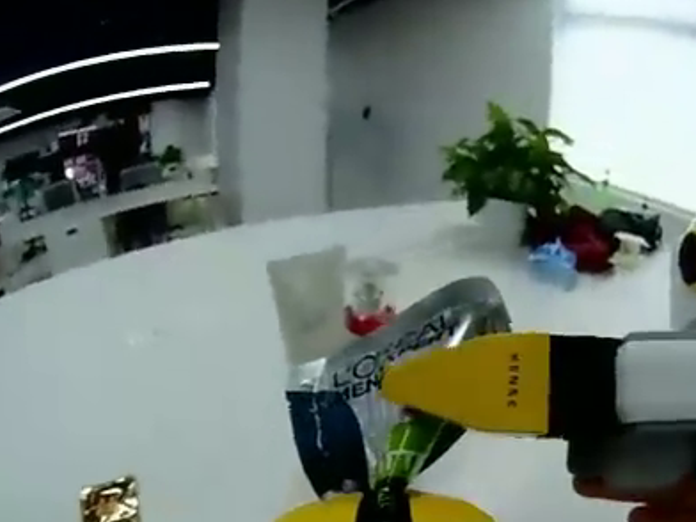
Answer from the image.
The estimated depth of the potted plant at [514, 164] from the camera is 86.9cm.
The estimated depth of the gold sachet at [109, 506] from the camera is 22.4cm.
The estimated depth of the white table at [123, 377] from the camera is 40.8cm.
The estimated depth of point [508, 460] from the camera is 28.3cm.
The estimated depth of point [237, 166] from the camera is 270.8cm.
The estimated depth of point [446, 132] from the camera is 262.8cm.
